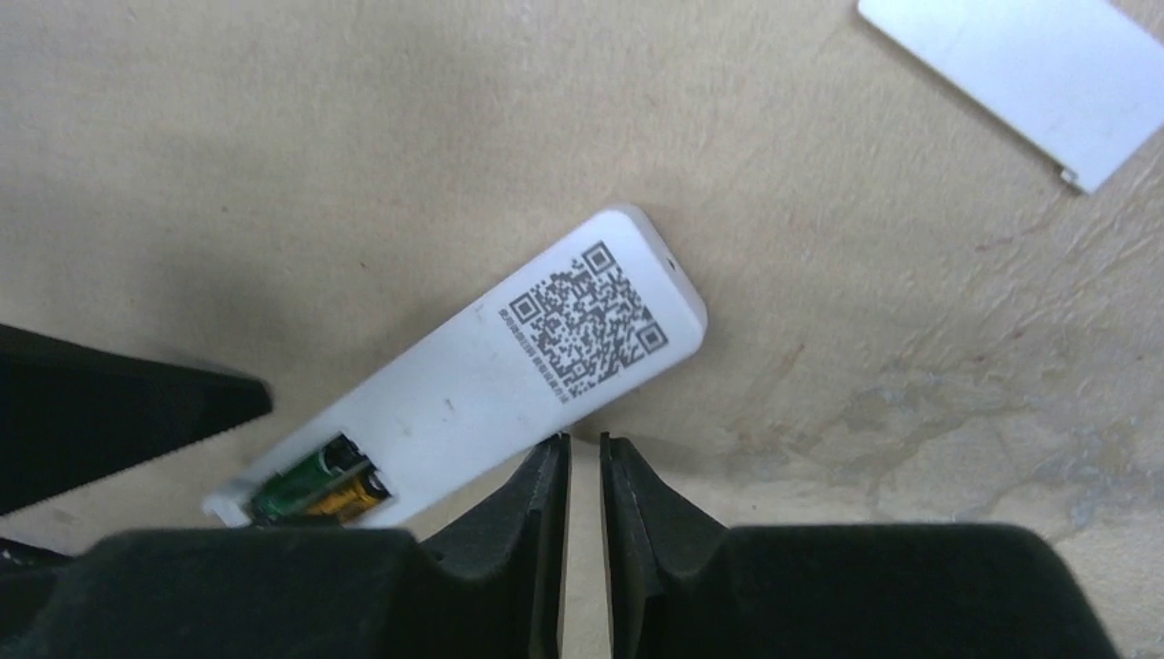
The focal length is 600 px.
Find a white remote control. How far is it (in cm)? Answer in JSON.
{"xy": [592, 319], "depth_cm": 12.8}
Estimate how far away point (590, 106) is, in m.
0.13
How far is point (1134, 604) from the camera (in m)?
0.15
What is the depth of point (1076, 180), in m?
0.12
